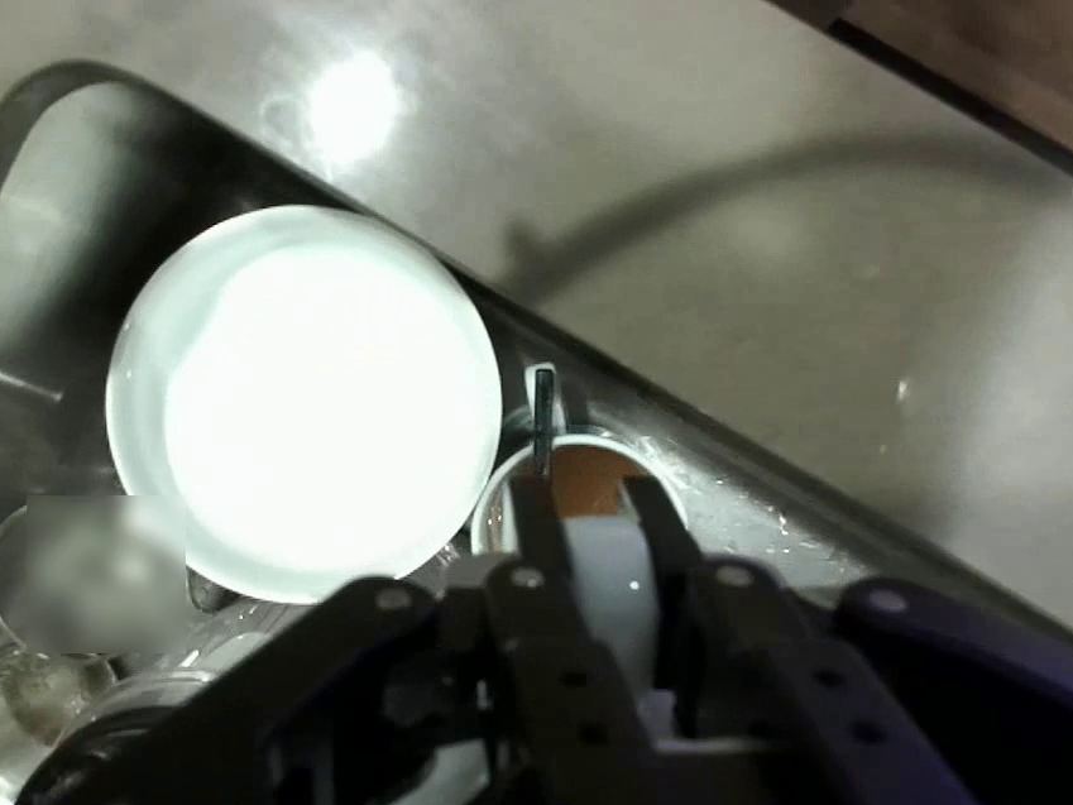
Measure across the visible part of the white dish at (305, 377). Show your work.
True size: about 15.9 cm
Opposite edges: (179, 252), (431, 553)
Size in pixels = sqrt((431 - 179)^2 + (553 - 252)^2) = 393 px
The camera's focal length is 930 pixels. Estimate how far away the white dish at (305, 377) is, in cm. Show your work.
Distance from the camera = focal length * true size / size in pixels = 930 * 15.9 / 393 = 37.6 cm
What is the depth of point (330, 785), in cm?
10.9
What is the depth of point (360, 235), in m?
0.366
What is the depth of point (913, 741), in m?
0.086
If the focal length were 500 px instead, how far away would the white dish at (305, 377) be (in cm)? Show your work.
Distance from the camera = focal length * true size / size in pixels = 500 * 15.9 / 393 = 20.2 cm
